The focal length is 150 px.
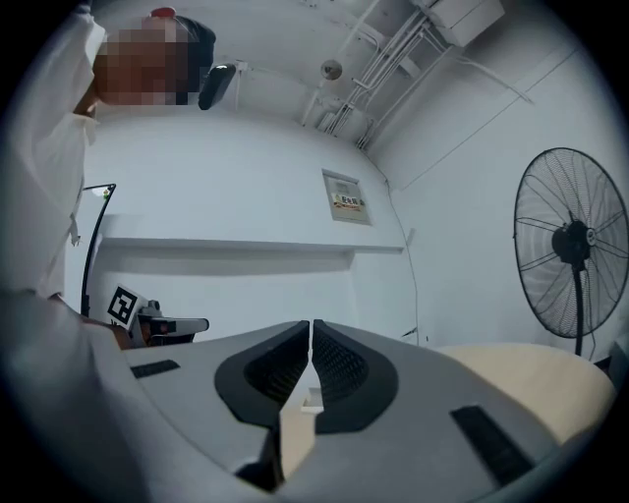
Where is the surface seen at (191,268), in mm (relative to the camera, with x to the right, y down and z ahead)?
(-702, 109, 691)

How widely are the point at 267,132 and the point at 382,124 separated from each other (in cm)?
148.9

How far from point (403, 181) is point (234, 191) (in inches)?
66.03

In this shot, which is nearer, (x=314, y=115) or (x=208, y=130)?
(x=208, y=130)

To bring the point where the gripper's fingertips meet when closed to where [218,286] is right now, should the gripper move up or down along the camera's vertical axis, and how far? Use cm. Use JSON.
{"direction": "down", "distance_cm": 15.4}

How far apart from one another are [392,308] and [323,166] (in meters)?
1.40

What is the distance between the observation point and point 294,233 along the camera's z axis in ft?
2.95

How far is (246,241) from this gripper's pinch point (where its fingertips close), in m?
0.75

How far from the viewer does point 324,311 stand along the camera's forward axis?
38.09 inches

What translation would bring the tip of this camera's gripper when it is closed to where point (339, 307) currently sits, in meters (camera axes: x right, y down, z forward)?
(0.183, 0.366, 0.924)

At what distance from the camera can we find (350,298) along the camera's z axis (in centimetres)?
109.6

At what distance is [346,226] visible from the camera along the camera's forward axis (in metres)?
1.12

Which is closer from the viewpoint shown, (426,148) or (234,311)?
(234,311)

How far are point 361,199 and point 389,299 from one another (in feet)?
3.17

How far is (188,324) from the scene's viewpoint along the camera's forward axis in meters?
0.20

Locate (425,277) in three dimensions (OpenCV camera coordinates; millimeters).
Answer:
(1066, 273, 1235)

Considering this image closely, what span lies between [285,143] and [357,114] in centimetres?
107.4

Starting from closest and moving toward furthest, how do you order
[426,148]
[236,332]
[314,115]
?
[236,332], [426,148], [314,115]

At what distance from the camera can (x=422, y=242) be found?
1281 millimetres

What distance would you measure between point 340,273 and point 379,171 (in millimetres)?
1509

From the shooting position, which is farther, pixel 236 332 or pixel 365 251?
pixel 365 251

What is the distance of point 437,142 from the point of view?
101.9 cm

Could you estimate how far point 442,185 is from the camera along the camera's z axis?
106.0 centimetres

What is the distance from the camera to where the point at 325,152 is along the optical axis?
1404mm

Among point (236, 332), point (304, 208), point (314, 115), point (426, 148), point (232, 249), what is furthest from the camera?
point (314, 115)

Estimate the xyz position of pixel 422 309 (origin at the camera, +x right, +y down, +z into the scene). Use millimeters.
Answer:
(1056, 599, 1220)

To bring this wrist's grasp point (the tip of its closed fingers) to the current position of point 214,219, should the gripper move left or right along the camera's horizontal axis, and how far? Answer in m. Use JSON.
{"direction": "left", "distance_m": 0.541}
